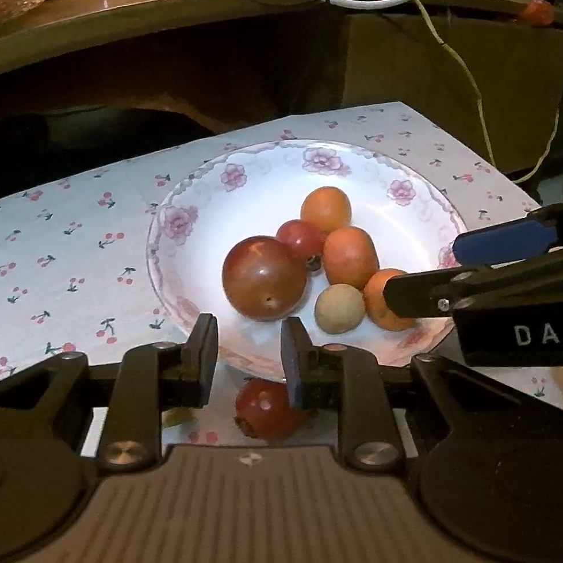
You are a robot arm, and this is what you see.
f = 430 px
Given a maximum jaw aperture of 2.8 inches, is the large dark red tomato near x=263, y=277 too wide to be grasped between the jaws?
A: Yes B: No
B: No
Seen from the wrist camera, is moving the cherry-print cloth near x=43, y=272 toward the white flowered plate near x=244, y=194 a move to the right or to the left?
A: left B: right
B: right
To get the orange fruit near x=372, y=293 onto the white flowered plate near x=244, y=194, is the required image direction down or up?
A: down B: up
B: up
